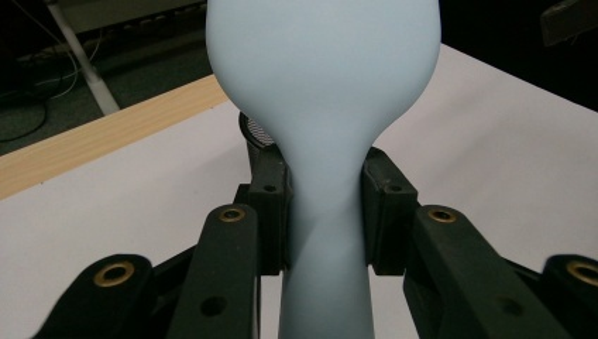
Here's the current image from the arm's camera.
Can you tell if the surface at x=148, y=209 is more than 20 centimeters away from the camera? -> yes
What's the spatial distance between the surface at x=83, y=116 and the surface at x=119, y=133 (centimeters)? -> ~118.0 centimeters
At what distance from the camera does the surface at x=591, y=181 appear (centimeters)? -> ~33.4 centimeters
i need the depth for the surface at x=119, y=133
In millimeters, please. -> ~394 millimeters
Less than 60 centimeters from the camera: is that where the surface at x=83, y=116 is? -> no
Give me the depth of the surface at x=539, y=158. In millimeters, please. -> ~354 millimeters
